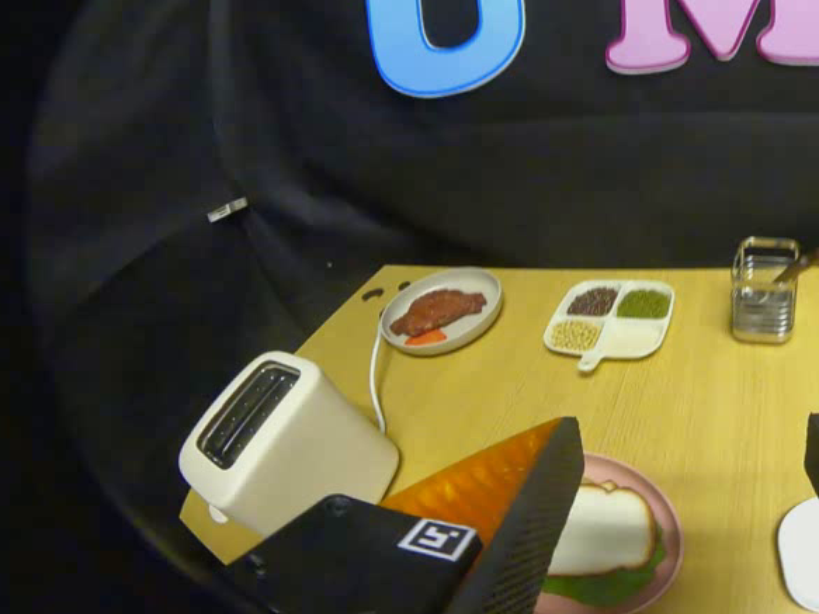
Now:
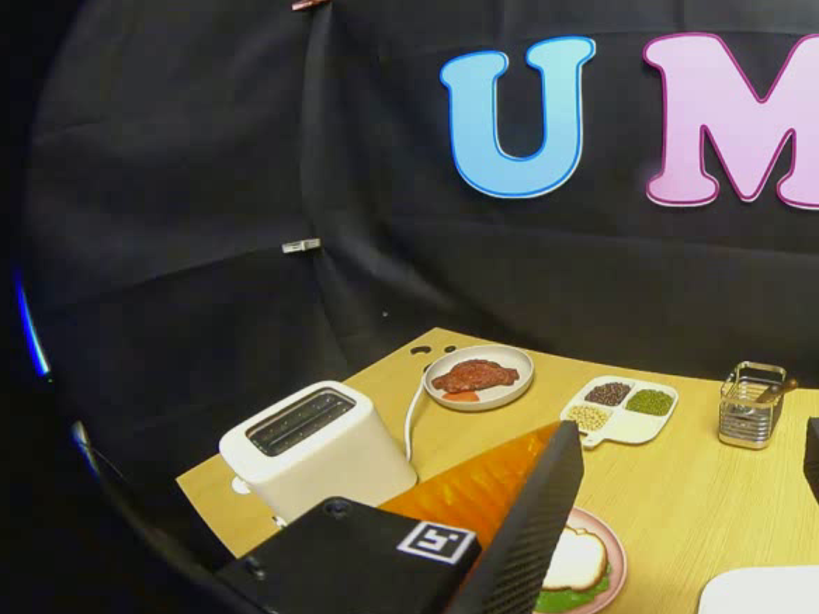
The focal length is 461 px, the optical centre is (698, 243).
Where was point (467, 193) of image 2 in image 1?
[396, 101]
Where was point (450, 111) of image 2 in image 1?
[368, 18]
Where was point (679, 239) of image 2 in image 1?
[649, 111]
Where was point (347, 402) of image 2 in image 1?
[292, 375]
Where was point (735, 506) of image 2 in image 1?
[780, 412]
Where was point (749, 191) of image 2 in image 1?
[725, 48]
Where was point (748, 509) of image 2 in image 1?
[795, 413]
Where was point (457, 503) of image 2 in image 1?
on the gripper
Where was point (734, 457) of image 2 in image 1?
[756, 357]
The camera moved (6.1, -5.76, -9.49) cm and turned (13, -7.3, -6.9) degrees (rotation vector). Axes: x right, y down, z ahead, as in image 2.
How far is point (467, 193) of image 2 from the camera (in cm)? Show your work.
Same point in image 1: (396, 101)
Lens distortion: too large to triangulate
Depth by eye ≈ 82.8 cm
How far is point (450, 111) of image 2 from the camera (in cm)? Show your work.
Same point in image 1: (368, 18)
Lens distortion: too large to triangulate
Depth by eye ≈ 78.9 cm
